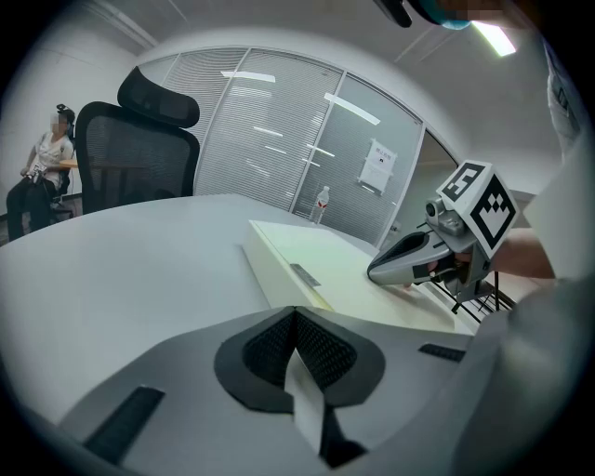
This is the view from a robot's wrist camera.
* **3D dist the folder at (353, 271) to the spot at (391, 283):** 0.054 m
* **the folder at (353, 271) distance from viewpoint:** 0.189 m
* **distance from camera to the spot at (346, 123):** 1.079 m
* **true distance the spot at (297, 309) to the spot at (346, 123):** 1.593 m
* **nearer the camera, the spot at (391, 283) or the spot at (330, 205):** the spot at (391, 283)
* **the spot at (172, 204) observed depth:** 0.323 m
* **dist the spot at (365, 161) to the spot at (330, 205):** 0.578 m
